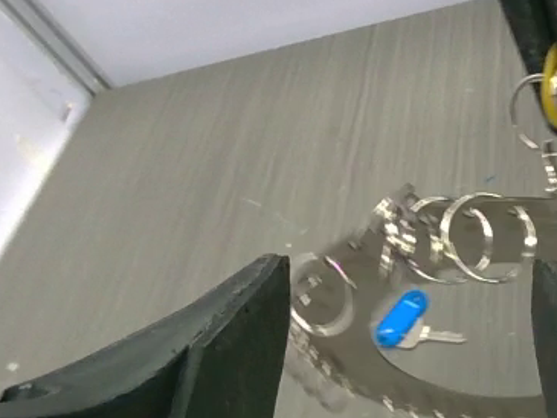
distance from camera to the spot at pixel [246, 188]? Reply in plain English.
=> Somewhere near 25.6 inches.
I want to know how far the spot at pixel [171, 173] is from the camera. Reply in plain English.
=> I'd say 28.7 inches.
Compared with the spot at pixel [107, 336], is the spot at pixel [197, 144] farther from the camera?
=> yes
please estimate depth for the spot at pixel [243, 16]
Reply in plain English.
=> I'd say 31.5 inches.
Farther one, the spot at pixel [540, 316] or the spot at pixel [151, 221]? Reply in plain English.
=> The spot at pixel [151, 221] is the more distant one.
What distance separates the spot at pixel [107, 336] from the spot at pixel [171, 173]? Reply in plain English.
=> Approximately 7.4 inches.
